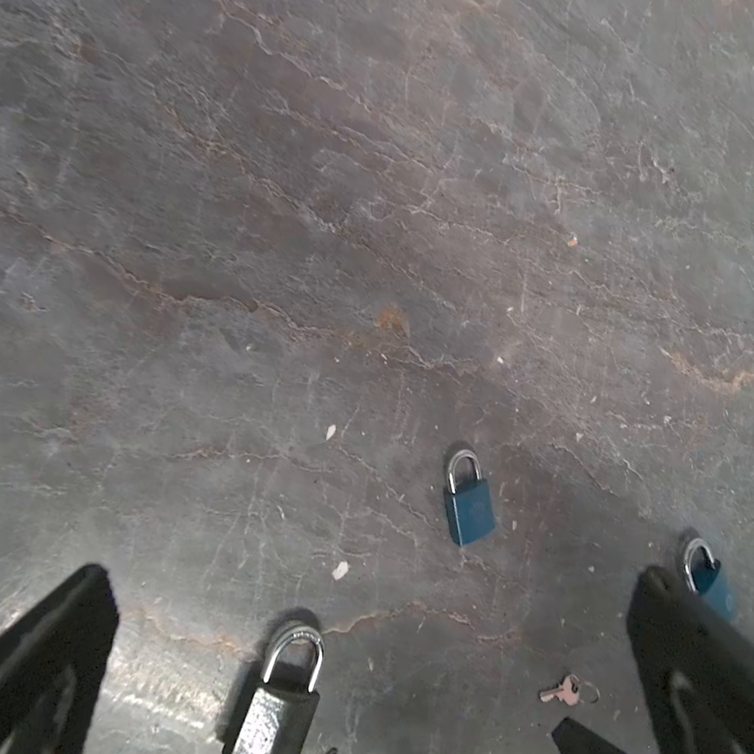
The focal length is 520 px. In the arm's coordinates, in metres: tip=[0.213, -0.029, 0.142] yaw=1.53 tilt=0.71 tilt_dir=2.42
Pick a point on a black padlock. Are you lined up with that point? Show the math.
Black padlock: at (263, 748)
Spot straight below the gripper: (204, 456)
Offset right in the picture ~ 0.022 m
Offset up in the picture ~ -0.108 m
Picture right, in the arm's axes = (cos(yaw), sin(yaw)) = (cos(1.53), sin(1.53)) = (0.041, 0.999)
Picture up, in the arm's axes = (-sin(yaw), cos(yaw)) = (-0.999, 0.041)
Move = offset right * picture right + offset up * picture up = 0.022 * (0.041, 0.999) + (-0.108) * (-0.999, 0.041) = (0.109, 0.018) m
Target = tip + move = (0.213, -0.029) + (0.109, 0.018) = (0.322, -0.011) m
Length of the move = sqrt(0.109**2 + 0.018**2) = 0.110 m
Lined up (within 0.02 m)? 0.110 >= 0.02, so no
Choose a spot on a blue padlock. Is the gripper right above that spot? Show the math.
Blue padlock: at (470, 503)
Spot straight below the gripper: (204, 456)
Offset right in the picture ~ 0.129 m
Offset up in the picture ~ -0.033 m
Picture right, in the arm's axes = (cos(yaw), sin(yaw)) = (cos(1.53), sin(1.53)) = (0.041, 0.999)
Picture up, in the arm's axes = (-sin(yaw), cos(yaw)) = (-0.999, 0.041)
Move = offset right * picture right + offset up * picture up = 0.129 * (0.041, 0.999) + (-0.033) * (-0.999, 0.041) = (0.038, 0.128) m
Target = tip + move = (0.213, -0.029) + (0.038, 0.128) = (0.251, 0.099) m
Length of the move = sqrt(0.038**2 + 0.128**2) = 0.134 m
Lined up (within 0.02 m)? 0.134 >= 0.02, so no
